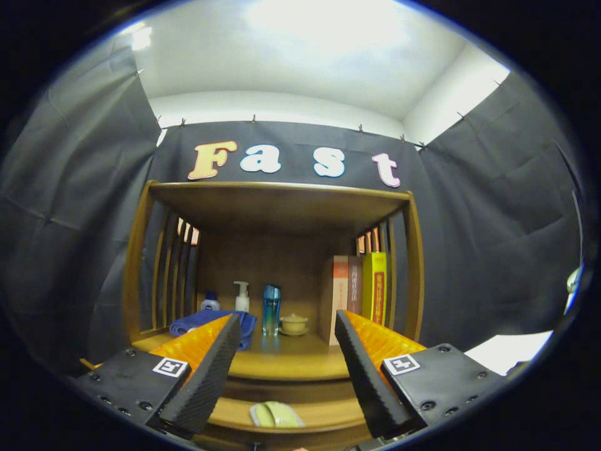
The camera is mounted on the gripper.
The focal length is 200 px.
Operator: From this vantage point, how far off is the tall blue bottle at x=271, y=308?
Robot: I'd say 58.0 cm.
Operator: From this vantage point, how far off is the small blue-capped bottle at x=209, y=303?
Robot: I'd say 56.9 cm.
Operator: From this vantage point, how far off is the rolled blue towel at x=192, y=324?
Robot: I'd say 39.3 cm.
